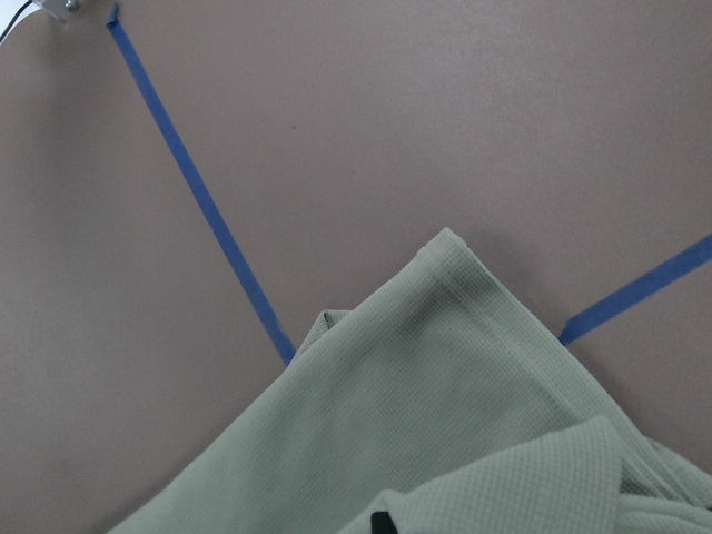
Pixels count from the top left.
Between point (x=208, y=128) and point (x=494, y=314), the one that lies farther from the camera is point (x=208, y=128).
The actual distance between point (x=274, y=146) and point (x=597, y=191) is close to 19 cm.
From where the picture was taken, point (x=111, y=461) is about 33 cm away.
